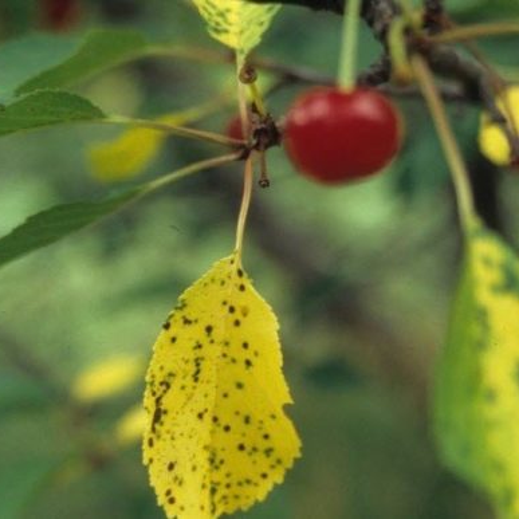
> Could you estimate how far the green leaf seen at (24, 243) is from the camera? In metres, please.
0.275m
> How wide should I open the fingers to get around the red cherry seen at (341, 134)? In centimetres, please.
1.8cm
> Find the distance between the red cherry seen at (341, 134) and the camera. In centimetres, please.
26.1cm
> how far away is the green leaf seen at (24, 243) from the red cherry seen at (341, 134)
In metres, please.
0.055m
